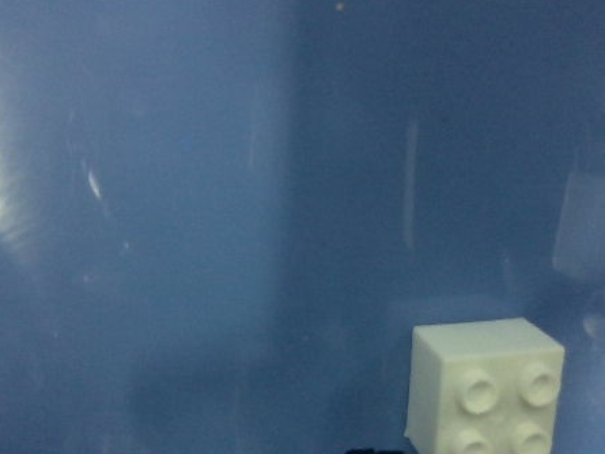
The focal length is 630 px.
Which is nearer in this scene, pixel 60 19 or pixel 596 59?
pixel 60 19

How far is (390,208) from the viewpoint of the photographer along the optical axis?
0.150 metres

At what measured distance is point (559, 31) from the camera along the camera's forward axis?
14.9cm

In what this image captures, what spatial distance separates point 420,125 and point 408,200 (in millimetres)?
18

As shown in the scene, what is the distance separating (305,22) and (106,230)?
6.1cm

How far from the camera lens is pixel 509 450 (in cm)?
15.0

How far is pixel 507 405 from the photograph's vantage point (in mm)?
146

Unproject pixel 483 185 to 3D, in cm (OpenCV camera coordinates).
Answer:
(4.4, -1.0, 15.4)

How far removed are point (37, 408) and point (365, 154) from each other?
0.311 feet

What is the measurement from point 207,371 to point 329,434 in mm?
37

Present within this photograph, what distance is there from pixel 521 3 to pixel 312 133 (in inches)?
2.23

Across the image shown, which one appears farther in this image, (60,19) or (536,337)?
(536,337)

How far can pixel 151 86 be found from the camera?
0.133 meters

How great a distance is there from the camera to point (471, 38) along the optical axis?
14.5 cm

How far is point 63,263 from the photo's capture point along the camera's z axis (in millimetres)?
137

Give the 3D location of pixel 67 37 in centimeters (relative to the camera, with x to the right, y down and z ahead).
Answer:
(-4.6, -3.7, 12.8)

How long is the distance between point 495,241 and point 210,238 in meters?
0.071

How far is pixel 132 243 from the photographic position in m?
0.139

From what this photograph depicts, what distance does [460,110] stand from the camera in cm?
14.8

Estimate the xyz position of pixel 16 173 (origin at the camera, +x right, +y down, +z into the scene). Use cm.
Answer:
(-5.8, -1.1, 13.1)

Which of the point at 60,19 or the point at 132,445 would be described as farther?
the point at 132,445
